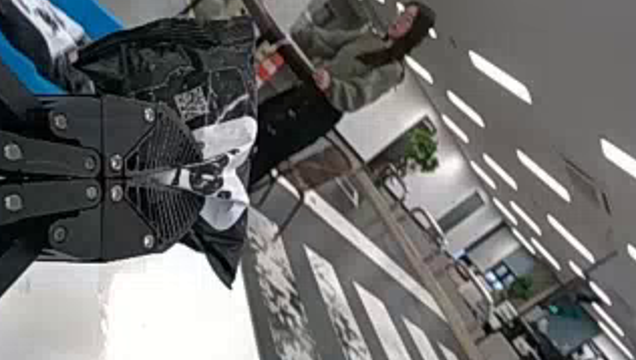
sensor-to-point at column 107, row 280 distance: 39.9 cm
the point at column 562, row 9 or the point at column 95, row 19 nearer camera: the point at column 95, row 19
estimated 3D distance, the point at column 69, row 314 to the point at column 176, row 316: 11.7 cm
